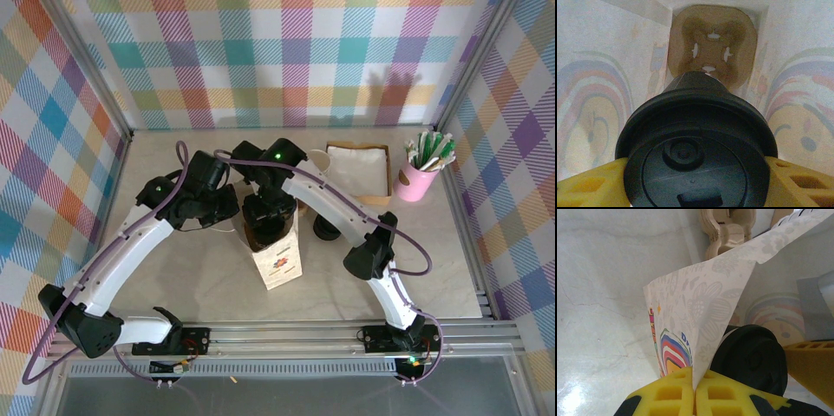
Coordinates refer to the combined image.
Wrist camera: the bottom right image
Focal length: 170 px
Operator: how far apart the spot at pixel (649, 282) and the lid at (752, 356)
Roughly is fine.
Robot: 23 centimeters.
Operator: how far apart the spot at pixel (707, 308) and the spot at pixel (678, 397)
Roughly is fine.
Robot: 4 centimeters.
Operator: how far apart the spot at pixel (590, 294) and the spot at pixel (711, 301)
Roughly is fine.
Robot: 26 centimeters.
